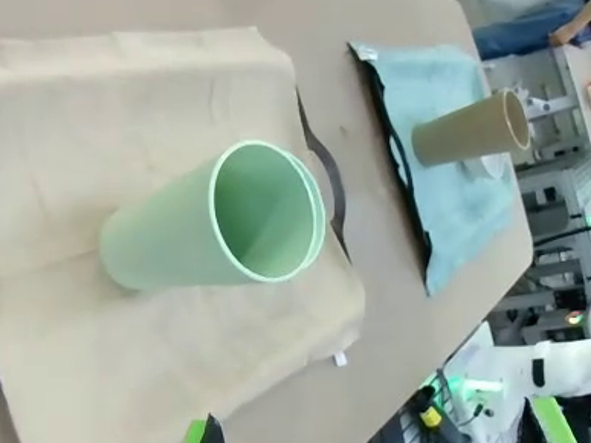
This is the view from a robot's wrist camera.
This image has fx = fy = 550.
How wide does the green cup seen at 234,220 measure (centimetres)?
7.4

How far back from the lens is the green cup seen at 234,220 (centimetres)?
38.4

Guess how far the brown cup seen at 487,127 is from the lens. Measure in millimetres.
727

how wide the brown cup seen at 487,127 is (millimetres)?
71

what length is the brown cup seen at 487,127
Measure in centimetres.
17.0

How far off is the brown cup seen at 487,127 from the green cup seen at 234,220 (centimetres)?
45.9

